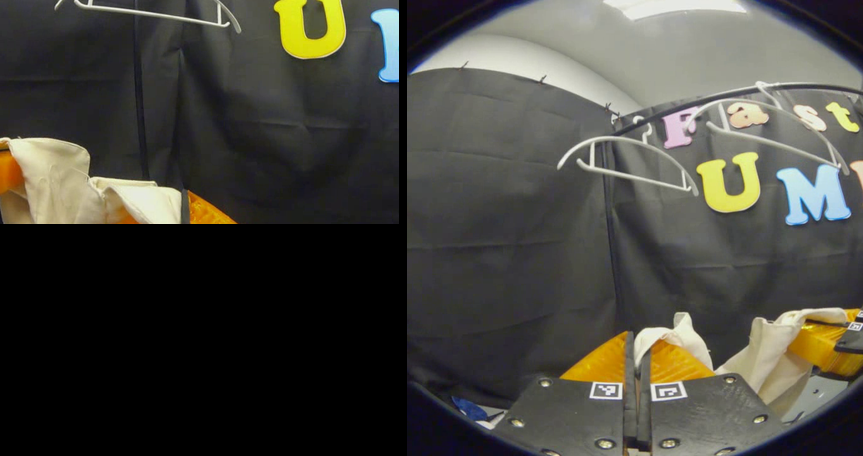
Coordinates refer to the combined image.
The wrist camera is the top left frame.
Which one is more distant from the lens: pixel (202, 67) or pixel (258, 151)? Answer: pixel (202, 67)
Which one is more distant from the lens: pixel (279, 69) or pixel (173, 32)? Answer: pixel (173, 32)
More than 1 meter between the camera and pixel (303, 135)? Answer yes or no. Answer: no
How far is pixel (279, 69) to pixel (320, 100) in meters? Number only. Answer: 0.207
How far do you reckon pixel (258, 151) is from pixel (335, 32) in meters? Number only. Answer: 0.583
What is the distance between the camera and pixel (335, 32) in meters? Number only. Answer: 0.669
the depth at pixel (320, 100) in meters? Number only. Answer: 0.712
